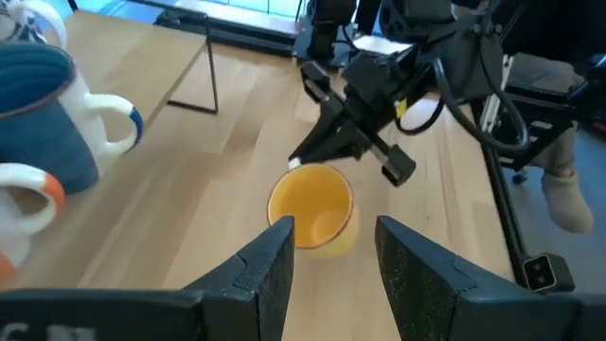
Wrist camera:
To crop the white handle at (22, 175) out of this picture while leaving the yellow-orange ceramic mug at (312, 194) in, which edge, right or left, should the crop come from?
Answer:
left
Would a robot that believes the blue mug at (53, 136) is further left than the yellow-orange ceramic mug at (312, 194) in this view be mistaken?
Answer:
no
If the gripper traveled in a straight line from the camera to each object, which trip would be shorter, the yellow-orange ceramic mug at (312, 194) or the white handle at (22, 175)?
Answer:
the white handle
Sliding a ruler held flat across the picture from its bottom edge upward, which of the blue mug at (53, 136) or the yellow-orange ceramic mug at (312, 194) does the ruler reach first?
Answer:
the yellow-orange ceramic mug
If this picture were rotated 90 degrees clockwise, which of the yellow-orange ceramic mug at (312, 194) or the blue mug at (53, 136) would be further left?
Answer:
the yellow-orange ceramic mug
